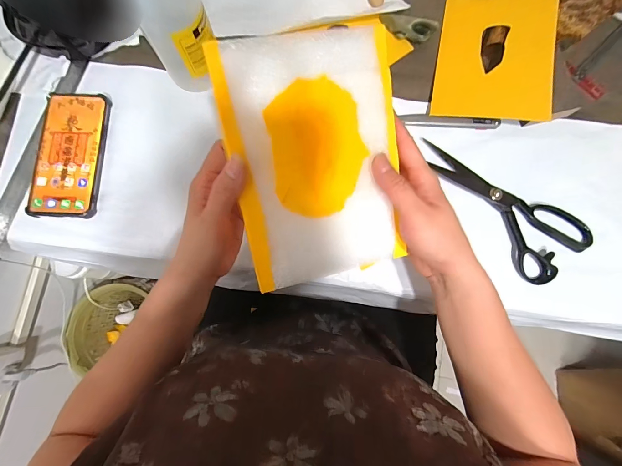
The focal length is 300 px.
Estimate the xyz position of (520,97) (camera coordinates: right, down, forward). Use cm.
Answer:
(27.3, -17.8, 38.9)

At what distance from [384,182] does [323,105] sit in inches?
3.11

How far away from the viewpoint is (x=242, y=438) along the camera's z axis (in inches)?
7.22

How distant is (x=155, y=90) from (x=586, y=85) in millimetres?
607

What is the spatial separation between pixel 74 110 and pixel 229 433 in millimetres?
436

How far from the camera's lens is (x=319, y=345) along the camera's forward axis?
331 millimetres

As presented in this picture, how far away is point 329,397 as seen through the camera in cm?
22.1

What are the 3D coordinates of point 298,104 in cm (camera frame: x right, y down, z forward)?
(-1.0, -9.9, 23.0)

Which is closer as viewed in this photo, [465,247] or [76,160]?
[465,247]

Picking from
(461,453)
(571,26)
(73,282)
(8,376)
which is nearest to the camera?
(461,453)

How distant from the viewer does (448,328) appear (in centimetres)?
29.5

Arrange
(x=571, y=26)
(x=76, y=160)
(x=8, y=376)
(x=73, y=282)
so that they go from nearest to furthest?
(x=76, y=160) → (x=571, y=26) → (x=8, y=376) → (x=73, y=282)

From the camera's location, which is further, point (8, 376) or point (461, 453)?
point (8, 376)

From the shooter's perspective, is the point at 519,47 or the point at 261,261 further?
the point at 519,47

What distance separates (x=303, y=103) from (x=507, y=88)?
327 mm

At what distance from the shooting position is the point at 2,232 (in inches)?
15.05

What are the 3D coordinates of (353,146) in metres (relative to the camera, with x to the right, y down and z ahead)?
(0.036, -0.073, 0.249)

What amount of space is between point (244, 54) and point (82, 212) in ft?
0.98

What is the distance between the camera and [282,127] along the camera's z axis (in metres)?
0.23

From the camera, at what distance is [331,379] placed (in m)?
0.24

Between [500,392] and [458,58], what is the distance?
1.369 feet

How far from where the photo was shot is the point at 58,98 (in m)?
0.39

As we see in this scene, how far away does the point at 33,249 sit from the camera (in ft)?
1.30
